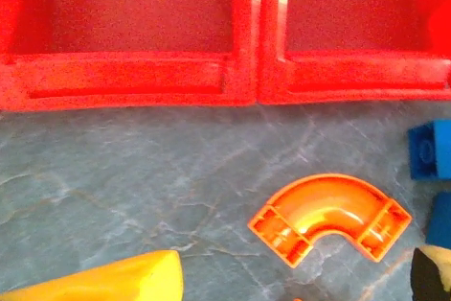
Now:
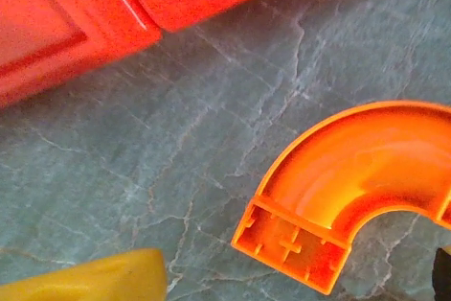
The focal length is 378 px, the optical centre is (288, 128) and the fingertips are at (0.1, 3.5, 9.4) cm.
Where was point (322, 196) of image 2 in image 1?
[303, 215]
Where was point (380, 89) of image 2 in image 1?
[344, 169]
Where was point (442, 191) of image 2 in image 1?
[362, 229]
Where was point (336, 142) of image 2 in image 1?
[318, 188]
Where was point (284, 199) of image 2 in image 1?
[283, 210]
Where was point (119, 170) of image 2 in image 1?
[178, 165]
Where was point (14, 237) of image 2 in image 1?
[86, 185]
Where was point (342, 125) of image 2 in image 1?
[323, 180]
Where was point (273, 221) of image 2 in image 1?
[275, 220]
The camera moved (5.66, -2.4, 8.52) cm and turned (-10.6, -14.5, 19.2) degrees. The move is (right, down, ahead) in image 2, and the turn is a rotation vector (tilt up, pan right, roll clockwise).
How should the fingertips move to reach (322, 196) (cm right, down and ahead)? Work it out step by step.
Match in image 1: (303, 215)
Lens distortion: small
Corrected for the turn = (303, 215) rotated by (10.6, 14.5, -19.2) degrees = (416, 121)
Disparity in x = 416 - 322 = 94 px
Pixels from centre = 416 - 288 = 128 px
Depth = (focal length * move right - pixels from centre * move ahead) / disparity = (378 * 5.66 - 128 * 8.52) / 94 = (2139.48 - 1090.56) / 94 = 1048.92 / 94 = 11.2 cm
Right of the camera = (x - centre x) * depth / focal length = (322 - 288) * 11.2 / 378 = 1.0 cm
Down from the camera = (y - centre y) * depth / focal length = (196 - 128) * 11.2 / 378 = 2.0 cm
From the fingertips = (right, down, depth) - fingertips = (1.0, 2.0, 11.2) - (0.1, 3.5, 9.4) = (0.9, -1.5, 1.8) cm
Between the fingers? no
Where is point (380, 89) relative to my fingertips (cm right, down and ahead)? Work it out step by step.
Match in image 1: (344, 169)
Lens distortion: small
Corrected for the turn = (344, 169) rotated by (10.6, 14.5, -19.2) degrees = (446, 61)
Disparity in x = 446 - 380 = 66 px
Pixels from centre = 446 - 288 = 158 px
Depth = (focal length * move right - pixels from centre * move ahead) / disparity = (378 * 5.66 - 158 * 8.52) / 66 = (2139.48 - 1346.16) / 66 = 793.32 / 66 = 12.0 cm
Right of the camera = (x - centre x) * depth / focal length = (380 - 288) * 12.0 / 378 = 2.9 cm
Down from the camera = (y - centre y) * depth / focal length = (89 - 128) * 12.0 / 378 = -1.2 cm
From the fingertips = (right, down, depth) - fingertips = (2.9, -1.2, 12.0) - (0.1, 3.5, 9.4) = (2.8, -4.7, 2.6) cm
Between the fingers? no
